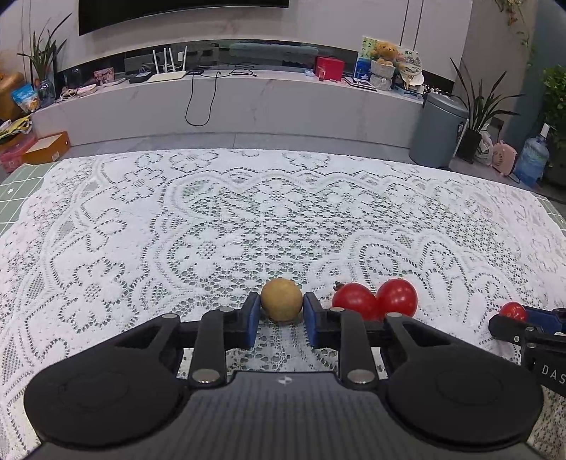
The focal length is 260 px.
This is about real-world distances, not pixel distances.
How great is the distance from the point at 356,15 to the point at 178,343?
5.525ft

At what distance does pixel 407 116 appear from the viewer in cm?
128.1

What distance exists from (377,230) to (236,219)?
131mm

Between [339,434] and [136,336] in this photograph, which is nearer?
[339,434]

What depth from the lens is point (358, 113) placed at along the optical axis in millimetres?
1280

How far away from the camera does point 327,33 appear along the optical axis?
1163 millimetres

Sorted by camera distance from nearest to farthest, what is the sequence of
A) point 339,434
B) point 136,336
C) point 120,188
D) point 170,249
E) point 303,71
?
point 339,434 → point 136,336 → point 170,249 → point 120,188 → point 303,71

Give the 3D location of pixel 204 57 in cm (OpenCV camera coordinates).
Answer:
(-44.5, -100.0, 119.2)

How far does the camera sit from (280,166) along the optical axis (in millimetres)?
304

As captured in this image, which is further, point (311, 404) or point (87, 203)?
point (87, 203)

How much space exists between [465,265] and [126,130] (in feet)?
5.212

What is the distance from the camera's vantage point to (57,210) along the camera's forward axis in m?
0.220

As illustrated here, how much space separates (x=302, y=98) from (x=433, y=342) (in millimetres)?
1357

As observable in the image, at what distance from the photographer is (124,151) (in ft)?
3.773

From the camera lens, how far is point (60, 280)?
0.161 metres

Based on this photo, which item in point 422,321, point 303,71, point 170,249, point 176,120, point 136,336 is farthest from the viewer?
point 303,71

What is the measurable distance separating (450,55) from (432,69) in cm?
19.7

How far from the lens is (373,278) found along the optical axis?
0.649ft

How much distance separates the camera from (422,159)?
50.67 inches

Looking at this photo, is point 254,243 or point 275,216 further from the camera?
point 275,216

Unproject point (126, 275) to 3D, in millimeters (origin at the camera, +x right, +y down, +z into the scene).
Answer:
(-121, 31, 177)

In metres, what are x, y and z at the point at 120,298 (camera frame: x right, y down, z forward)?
(-0.118, 0.046, 0.161)

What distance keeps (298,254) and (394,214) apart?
0.398 feet
